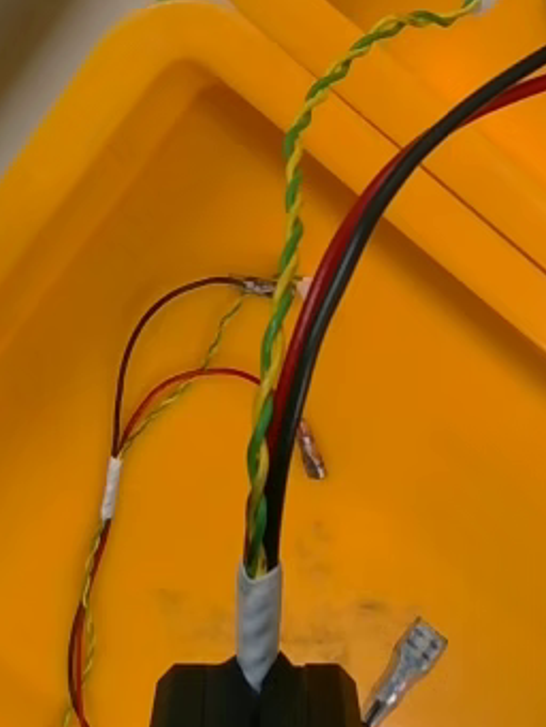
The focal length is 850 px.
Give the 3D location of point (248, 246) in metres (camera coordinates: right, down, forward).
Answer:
(-0.008, -0.039, 0.277)

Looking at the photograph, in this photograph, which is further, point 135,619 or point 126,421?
point 135,619

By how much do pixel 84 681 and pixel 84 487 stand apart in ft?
0.27

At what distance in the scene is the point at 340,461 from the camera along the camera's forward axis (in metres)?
0.30

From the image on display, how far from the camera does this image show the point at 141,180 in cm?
27.2

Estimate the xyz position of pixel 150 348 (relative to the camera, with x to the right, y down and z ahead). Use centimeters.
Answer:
(-4.2, -0.6, 29.0)

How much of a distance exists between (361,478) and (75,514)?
4.11 inches

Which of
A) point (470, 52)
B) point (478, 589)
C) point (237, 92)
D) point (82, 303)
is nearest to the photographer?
point (237, 92)

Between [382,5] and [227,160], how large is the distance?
0.226 feet

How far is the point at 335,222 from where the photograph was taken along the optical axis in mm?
271

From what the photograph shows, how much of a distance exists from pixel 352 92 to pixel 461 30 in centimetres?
7.6

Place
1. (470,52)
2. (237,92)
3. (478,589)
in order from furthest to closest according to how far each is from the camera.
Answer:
(478,589)
(470,52)
(237,92)

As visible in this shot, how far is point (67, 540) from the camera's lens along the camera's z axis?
315 mm

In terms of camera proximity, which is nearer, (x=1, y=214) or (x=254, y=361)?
(x=1, y=214)

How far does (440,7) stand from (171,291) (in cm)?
12.5

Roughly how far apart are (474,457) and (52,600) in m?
0.17

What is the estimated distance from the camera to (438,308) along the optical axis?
28.0cm

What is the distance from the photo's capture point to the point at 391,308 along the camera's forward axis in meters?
0.28

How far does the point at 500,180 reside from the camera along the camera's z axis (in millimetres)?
205

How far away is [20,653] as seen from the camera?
33.2 centimetres

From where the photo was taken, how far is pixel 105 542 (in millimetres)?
314

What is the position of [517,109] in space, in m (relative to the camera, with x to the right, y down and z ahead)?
(0.077, -0.080, 0.260)
